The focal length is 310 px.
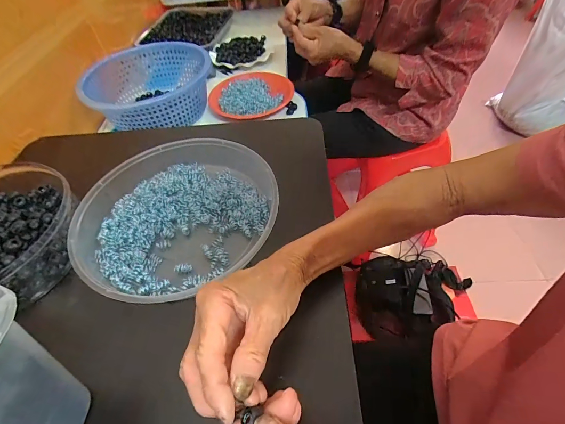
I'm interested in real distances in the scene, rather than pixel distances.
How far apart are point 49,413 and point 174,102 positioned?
0.55 metres

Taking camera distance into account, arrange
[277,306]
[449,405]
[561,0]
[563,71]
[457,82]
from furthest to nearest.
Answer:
[563,71] > [561,0] > [457,82] > [449,405] > [277,306]

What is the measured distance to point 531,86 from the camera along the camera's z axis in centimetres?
132.6

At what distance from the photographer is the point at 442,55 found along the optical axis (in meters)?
0.59

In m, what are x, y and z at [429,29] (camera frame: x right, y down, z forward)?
(0.296, -0.366, 0.624)

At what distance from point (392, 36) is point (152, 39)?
0.75m

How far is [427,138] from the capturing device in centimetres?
79.4

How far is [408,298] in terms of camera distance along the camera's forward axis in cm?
83.5

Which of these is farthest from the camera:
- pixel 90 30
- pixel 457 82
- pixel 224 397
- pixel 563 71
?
pixel 563 71

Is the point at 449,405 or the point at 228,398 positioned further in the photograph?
the point at 449,405

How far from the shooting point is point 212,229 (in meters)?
0.37

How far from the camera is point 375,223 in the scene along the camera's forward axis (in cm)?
31.7

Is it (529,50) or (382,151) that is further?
(529,50)

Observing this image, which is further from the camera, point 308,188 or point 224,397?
point 308,188

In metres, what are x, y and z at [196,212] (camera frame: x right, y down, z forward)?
(-0.106, 0.001, 0.385)

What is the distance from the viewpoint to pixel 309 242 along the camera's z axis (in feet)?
0.92

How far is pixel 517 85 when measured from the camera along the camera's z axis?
54.12 inches

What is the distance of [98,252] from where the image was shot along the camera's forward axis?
356mm

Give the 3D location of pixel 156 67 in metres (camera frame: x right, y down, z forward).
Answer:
(-0.325, -0.374, 0.805)

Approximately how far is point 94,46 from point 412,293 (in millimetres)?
1027

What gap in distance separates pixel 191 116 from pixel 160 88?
0.21 metres

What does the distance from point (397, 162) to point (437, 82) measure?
0.27 m

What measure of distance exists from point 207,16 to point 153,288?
3.744 ft
